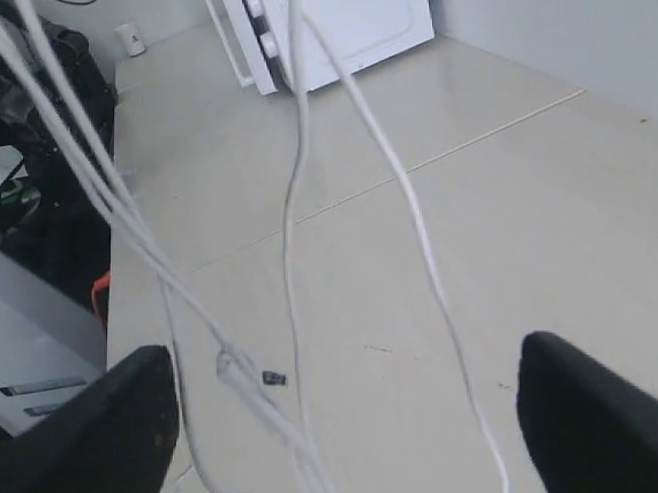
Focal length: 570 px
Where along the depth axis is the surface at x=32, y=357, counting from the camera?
Maybe 48.9 in.
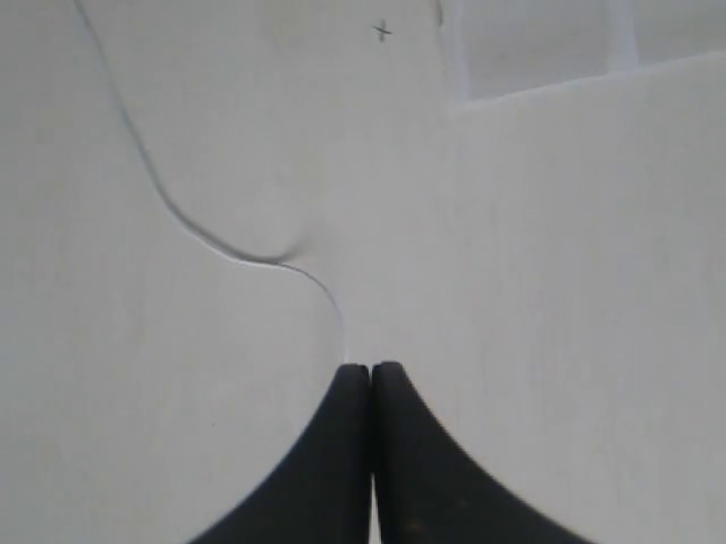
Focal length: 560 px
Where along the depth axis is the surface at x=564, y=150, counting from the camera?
Maybe 11.8 in.
